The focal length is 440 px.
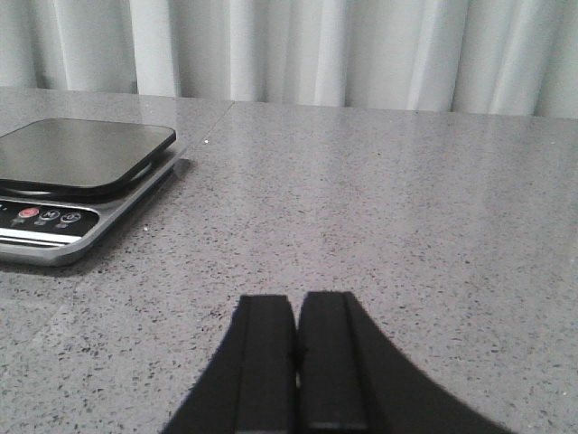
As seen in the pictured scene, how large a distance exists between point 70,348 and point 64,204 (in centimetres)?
11.9

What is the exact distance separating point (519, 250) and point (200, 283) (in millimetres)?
221

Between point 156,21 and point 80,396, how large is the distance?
0.58 m

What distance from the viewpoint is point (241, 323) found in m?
0.10

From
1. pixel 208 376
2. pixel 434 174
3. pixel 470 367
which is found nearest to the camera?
pixel 208 376

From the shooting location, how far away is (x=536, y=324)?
24.6cm

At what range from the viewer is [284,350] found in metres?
0.09

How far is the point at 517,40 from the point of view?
628 millimetres

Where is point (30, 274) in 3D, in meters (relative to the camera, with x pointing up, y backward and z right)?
(-0.041, -0.270, -0.154)

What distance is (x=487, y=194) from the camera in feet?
1.31

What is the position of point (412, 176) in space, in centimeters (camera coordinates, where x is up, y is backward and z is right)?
(2.9, -43.2, 12.2)

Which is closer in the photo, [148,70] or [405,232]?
[405,232]

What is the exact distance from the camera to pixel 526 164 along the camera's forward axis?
474 millimetres

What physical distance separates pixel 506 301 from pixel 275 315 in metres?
0.21

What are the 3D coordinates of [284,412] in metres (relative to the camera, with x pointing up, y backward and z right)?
(-0.032, -0.069, 0.000)

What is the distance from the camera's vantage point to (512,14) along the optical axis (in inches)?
24.71

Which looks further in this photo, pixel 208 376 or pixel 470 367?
pixel 470 367

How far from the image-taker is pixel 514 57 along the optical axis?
2.089ft

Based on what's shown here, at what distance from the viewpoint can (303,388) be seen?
3.04 inches

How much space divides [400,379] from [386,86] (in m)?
0.67

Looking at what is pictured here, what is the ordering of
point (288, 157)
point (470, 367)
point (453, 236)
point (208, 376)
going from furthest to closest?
point (288, 157) → point (453, 236) → point (470, 367) → point (208, 376)

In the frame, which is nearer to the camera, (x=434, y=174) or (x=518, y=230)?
(x=518, y=230)

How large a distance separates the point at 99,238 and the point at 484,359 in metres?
0.23
